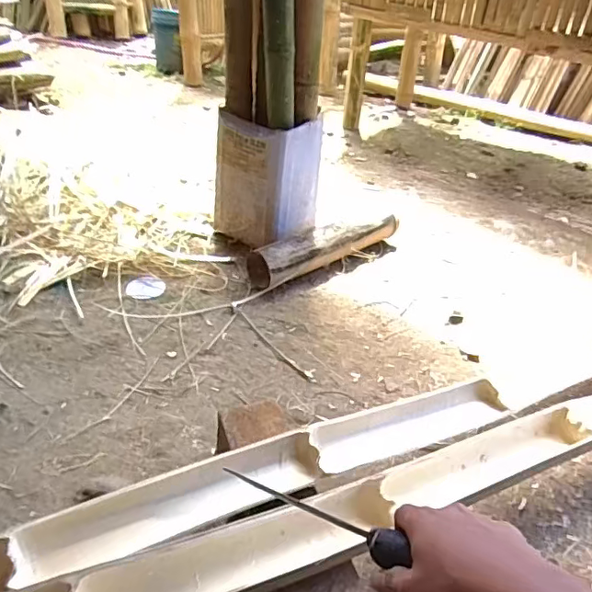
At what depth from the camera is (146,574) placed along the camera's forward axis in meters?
0.63

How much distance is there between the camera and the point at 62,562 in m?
0.65

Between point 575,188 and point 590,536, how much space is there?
1599 millimetres

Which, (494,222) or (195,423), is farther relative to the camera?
(494,222)

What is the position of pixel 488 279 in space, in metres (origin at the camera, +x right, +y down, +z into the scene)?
(0.527, -0.044, 1.451)

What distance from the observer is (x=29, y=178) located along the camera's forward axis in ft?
4.95

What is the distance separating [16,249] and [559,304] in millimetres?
1379

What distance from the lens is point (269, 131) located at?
1.28m

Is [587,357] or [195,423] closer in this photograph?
[195,423]

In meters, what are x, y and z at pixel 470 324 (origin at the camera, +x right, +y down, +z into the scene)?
(0.420, 0.068, 1.279)

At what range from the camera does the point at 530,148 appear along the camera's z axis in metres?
2.36

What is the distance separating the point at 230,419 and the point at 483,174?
5.551ft

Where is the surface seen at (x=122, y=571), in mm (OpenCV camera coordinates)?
(-201, 320, 616)

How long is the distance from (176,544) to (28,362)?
0.58 metres

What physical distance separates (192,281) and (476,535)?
41.83 inches

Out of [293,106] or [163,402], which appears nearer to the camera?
[163,402]

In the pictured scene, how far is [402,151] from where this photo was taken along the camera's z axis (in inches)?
87.82

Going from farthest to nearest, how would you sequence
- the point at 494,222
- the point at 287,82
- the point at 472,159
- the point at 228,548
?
the point at 472,159
the point at 494,222
the point at 287,82
the point at 228,548

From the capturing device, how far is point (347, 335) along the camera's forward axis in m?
1.19

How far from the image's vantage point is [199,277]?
1343mm

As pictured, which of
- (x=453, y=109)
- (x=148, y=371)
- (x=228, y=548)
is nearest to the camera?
(x=228, y=548)

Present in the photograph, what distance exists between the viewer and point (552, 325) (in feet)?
4.18

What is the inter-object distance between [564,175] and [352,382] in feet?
5.29
